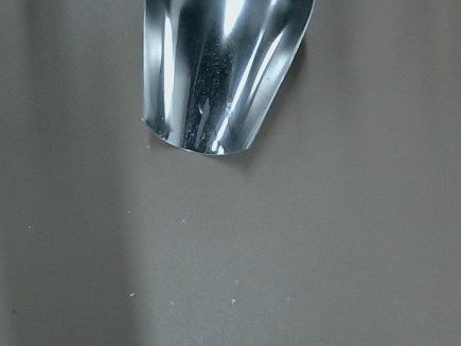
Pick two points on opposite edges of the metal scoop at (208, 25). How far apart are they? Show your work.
Physical size ≈ 9.3 cm
Endpoints: (145, 17), (301, 37)
Size in pixels = √((301 - 145)² + (37 - 17)²) = 157 px
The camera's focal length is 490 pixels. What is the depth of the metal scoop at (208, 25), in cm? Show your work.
Distance = focal length · physical size / size in pixels = 490 · 9.3 / 157 = 29.0 cm
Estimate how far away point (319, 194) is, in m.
0.323
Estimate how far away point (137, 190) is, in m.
0.321
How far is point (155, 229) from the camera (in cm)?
32.3
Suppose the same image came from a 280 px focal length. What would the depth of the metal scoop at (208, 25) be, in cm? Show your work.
Distance = focal length · physical size / size in pixels = 280 · 9.3 / 157 = 16.6 cm
